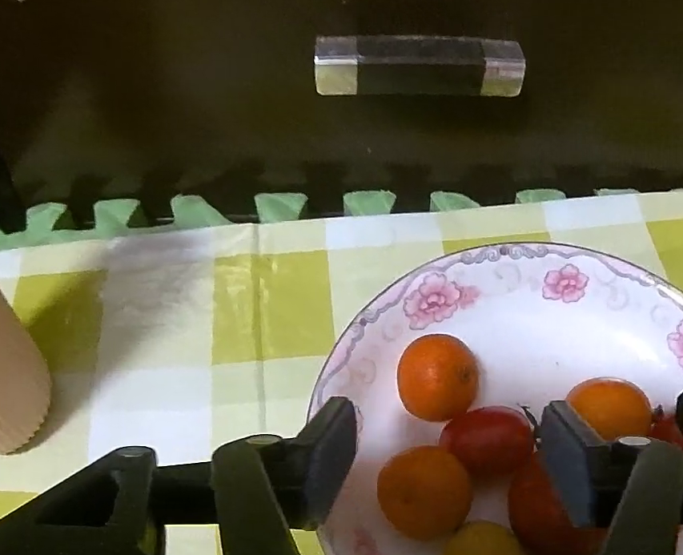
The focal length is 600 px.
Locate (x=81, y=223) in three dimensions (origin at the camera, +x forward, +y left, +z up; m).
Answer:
(0.306, 0.144, 0.028)

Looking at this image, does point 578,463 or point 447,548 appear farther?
point 447,548

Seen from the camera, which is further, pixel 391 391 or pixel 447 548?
pixel 391 391

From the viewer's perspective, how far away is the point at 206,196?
12.16 inches

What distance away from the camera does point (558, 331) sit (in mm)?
242

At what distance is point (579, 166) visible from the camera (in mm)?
293

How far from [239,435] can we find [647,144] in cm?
24.5

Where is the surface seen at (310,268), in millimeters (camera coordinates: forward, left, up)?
(280, 15, 4)

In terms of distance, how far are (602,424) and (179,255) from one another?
0.668ft

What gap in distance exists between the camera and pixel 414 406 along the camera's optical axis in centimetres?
20.8

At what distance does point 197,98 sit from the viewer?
264 millimetres

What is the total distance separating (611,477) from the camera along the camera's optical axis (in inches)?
3.82

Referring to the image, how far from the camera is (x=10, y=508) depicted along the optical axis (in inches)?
8.28

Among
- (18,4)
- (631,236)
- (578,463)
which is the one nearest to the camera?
(578,463)

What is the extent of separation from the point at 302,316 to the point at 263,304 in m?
0.019

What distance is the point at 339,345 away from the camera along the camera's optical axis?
21.7cm

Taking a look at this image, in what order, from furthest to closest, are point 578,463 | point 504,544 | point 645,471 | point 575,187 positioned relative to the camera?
1. point 575,187
2. point 504,544
3. point 578,463
4. point 645,471

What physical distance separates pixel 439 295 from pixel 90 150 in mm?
190

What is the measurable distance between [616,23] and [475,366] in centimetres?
16.3

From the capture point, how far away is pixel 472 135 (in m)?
0.280

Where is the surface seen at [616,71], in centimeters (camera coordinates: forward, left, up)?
(24.8, -12.6, 9.8)

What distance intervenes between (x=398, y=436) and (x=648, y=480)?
5.58 inches

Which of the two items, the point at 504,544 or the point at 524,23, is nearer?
the point at 504,544
